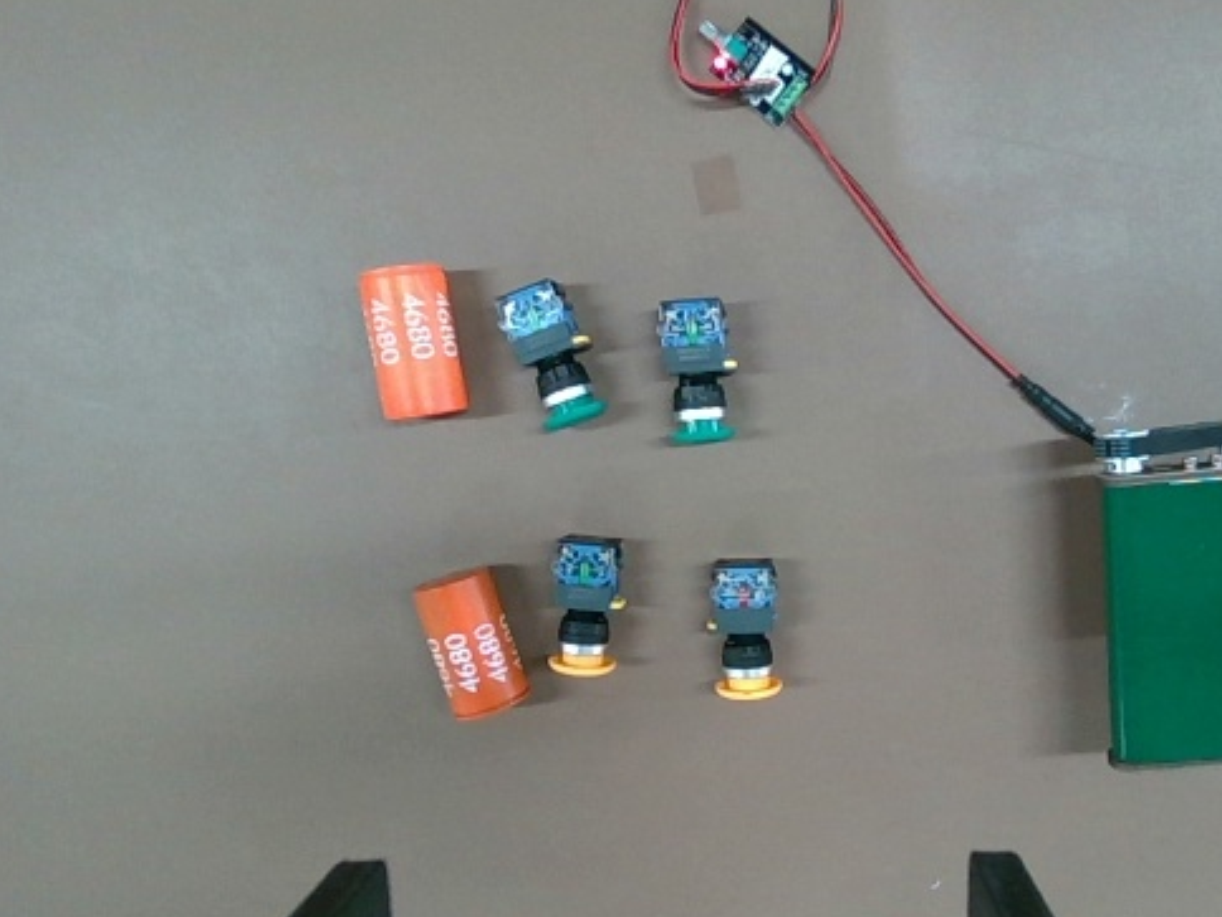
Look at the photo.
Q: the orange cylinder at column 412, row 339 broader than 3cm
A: Yes.
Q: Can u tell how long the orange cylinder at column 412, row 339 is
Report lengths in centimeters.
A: 8.1
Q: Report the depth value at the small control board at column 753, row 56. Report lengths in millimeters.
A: 524
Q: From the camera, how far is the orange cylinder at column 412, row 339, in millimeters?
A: 527
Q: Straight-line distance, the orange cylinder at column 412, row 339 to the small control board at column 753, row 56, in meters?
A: 0.239
